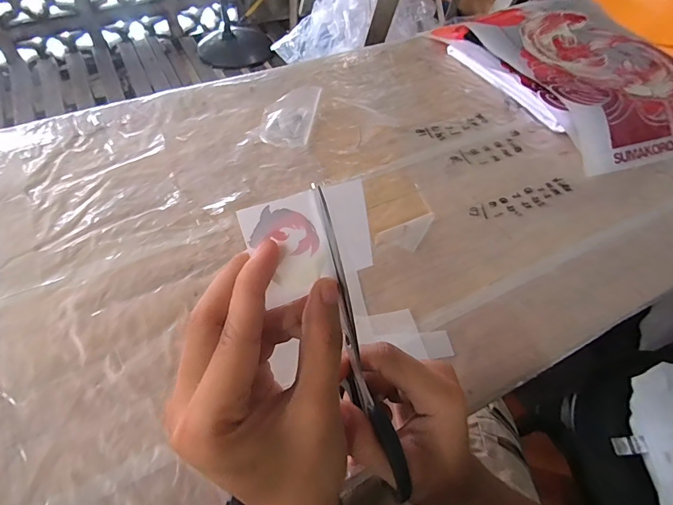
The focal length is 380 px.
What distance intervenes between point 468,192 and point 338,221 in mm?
347

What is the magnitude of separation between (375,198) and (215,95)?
0.296m

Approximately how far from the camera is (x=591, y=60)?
0.609 m

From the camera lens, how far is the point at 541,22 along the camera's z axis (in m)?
0.652

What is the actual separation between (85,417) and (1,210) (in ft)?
0.876

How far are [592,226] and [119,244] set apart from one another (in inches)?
21.05

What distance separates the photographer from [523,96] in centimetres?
58.5

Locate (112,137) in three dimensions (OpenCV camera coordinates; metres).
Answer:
(-0.296, -0.151, 0.493)

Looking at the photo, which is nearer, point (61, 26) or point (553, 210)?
point (553, 210)

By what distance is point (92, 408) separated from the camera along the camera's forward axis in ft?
1.017

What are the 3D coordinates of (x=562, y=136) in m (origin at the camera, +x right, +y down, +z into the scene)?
(0.311, -0.160, 0.552)

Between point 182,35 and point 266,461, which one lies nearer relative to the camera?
point 266,461

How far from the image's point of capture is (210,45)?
201.3 centimetres

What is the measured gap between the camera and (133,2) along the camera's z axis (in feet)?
6.651

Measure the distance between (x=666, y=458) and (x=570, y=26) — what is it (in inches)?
27.81

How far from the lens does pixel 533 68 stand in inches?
22.56

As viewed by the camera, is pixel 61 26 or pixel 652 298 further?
pixel 61 26

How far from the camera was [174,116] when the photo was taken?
1.732 feet

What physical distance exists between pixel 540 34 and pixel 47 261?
2.504 ft

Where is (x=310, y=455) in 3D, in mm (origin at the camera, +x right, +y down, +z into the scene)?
(-12, 89, 167)

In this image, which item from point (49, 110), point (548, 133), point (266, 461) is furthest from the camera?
point (49, 110)

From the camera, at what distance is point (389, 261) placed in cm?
41.9

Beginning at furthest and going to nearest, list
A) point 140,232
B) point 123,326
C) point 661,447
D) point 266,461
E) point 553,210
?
point 661,447 > point 553,210 > point 140,232 > point 123,326 > point 266,461
